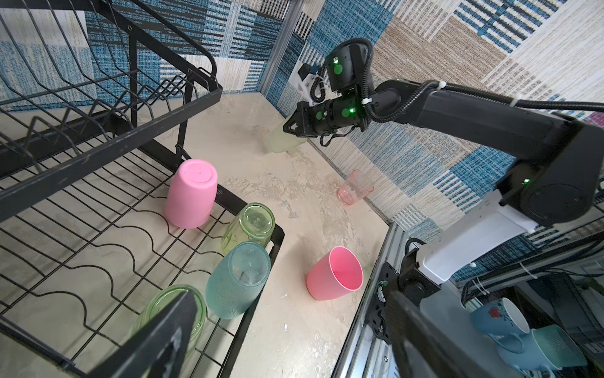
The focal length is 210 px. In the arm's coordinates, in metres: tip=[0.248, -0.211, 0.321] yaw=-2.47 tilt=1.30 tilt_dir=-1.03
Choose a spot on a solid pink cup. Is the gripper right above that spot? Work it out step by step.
Solid pink cup: pixel (334, 278)
Going straight down, the gripper lands: below the image
Error right in the image ≈ 0.195 m
Error up in the image ≈ 0.128 m
Image right, in the arm's axes = (cos(yaw), sin(yaw)) = (cos(-2.47), sin(-2.47)) = (-0.783, -0.622)
Image up, in the arm's axes = (-sin(yaw), cos(yaw)) = (0.622, -0.783)
Move = error right × image right + error up × image up = 0.195 × (-0.783, -0.622) + 0.128 × (0.622, -0.783) = (-0.073, -0.222) m
New position = tip + move = (0.248, -0.211) + (-0.073, -0.222) = (0.175, -0.433) m
Length of the move = √((-0.073)² + (-0.222)²) = 0.234 m
Lined up (within 0.02 m)? 0.234 ≥ 0.02, so no
